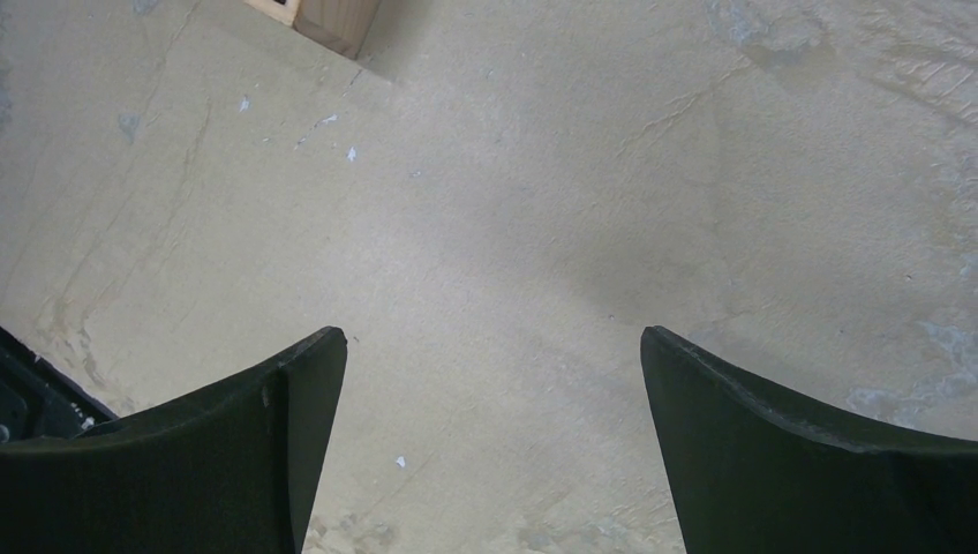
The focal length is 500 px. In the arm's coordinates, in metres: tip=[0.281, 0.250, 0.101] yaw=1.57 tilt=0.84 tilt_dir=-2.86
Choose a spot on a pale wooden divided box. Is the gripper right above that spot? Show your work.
Pale wooden divided box: pixel (324, 29)
Going straight down, the gripper lands at: (553, 299)
Error right in the image ≈ -0.094 m
Error up in the image ≈ 0.120 m
Image right, in the arm's axes = (cos(yaw), sin(yaw)) = (cos(1.57), sin(1.57)) = (0.001, 1.000)
Image up, in the arm's axes = (-sin(yaw), cos(yaw)) = (-1.000, 0.001)
Move = error right × image right + error up × image up = -0.094 × (0.001, 1.000) + 0.120 × (-1.000, 0.001) = (-0.120, -0.094) m
Target = tip + move = (0.281, 0.250) + (-0.120, -0.094) = (0.161, 0.156) m
Distance to move = √((-0.120)² + (-0.094)²) = 0.152 m
Lined up (within 0.02 m)? 0.152 ≥ 0.02, so no
